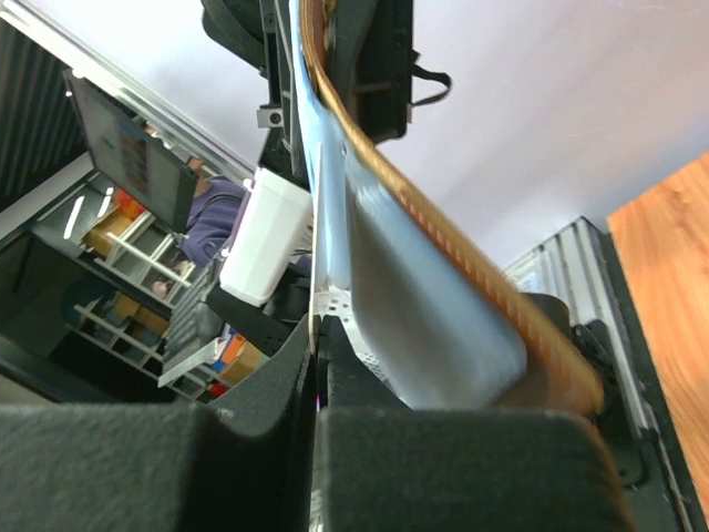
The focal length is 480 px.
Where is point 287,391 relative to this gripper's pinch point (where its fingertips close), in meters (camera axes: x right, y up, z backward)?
(-0.002, -0.004, 0.063)

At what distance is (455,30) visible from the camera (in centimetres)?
59.4

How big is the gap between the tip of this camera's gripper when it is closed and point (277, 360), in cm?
4.7

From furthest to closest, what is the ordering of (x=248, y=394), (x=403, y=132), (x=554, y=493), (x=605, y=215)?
1. (x=605, y=215)
2. (x=403, y=132)
3. (x=248, y=394)
4. (x=554, y=493)

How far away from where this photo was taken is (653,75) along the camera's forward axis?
22.79 inches

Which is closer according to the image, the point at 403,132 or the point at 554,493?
the point at 554,493

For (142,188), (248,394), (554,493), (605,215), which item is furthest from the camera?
(142,188)

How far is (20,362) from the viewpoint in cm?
348.6

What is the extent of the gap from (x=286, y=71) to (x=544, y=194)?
0.573 metres

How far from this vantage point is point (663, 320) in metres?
0.497

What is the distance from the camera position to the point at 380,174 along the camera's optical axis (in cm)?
10.6

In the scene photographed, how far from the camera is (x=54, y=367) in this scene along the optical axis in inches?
143.63

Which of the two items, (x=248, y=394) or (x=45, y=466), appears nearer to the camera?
(x=45, y=466)

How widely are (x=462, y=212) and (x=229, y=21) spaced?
52.6cm

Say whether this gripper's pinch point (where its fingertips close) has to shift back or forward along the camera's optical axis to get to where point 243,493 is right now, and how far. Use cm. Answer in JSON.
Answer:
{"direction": "back", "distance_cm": 10.0}

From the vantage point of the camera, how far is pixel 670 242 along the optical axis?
1.805 feet

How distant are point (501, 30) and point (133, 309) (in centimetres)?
462.9

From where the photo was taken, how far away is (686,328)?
1.546 feet

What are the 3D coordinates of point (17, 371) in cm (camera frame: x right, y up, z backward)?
(-250.1, -78.4, -344.1)

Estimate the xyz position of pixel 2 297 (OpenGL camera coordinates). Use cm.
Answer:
(-309.2, -27.7, -407.2)

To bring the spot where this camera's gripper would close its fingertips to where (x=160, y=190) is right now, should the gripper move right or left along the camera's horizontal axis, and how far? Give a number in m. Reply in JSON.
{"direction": "left", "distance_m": 0.296}

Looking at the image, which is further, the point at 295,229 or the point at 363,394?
the point at 295,229

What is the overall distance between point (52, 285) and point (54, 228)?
1.800 feet

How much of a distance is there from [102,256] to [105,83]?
4.026 m

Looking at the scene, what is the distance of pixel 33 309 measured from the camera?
165.91 inches

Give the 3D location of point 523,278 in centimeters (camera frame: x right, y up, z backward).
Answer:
(26.1, -2.0, -74.3)

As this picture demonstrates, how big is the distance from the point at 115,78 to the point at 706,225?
801 millimetres
